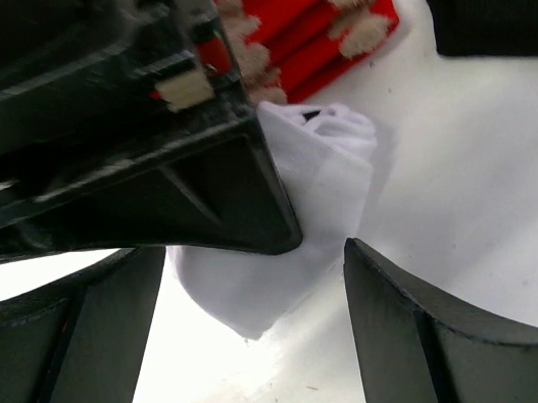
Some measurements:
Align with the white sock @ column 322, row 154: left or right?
Right.
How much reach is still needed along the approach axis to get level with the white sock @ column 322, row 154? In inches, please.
0.7 in.
